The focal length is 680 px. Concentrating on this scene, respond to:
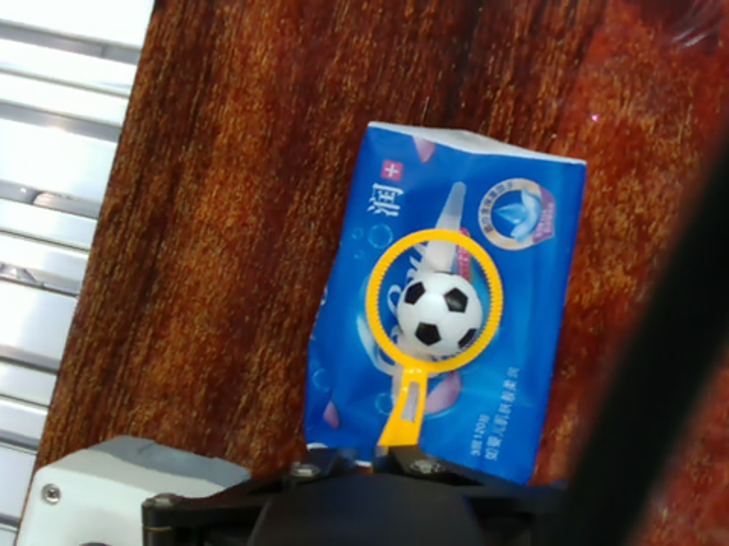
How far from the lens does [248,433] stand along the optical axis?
0.333 m

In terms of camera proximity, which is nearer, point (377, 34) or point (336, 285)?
point (336, 285)

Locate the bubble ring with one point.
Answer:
(433, 298)

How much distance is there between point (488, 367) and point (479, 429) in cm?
2.7

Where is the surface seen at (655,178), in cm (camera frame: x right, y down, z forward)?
(13.8, -4.5, 32.6)

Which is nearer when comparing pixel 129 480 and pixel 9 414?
pixel 129 480

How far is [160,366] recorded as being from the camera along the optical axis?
1.107 ft

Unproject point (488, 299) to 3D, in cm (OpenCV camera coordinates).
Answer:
(5.2, 1.1, 28.9)

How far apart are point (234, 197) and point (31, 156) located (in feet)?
0.346

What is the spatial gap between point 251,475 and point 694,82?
284mm

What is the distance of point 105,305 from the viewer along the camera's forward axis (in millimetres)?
341

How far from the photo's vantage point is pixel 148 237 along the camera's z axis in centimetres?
34.1

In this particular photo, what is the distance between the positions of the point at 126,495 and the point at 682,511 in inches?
9.68

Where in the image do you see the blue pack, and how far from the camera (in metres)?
(488, 181), 0.292 metres

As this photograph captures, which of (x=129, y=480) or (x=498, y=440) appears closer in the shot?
(x=129, y=480)

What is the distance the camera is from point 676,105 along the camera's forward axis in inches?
12.90

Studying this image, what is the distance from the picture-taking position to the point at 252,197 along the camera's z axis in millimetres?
339

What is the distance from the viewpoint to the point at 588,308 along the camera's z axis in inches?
12.80

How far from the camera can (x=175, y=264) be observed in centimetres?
34.0
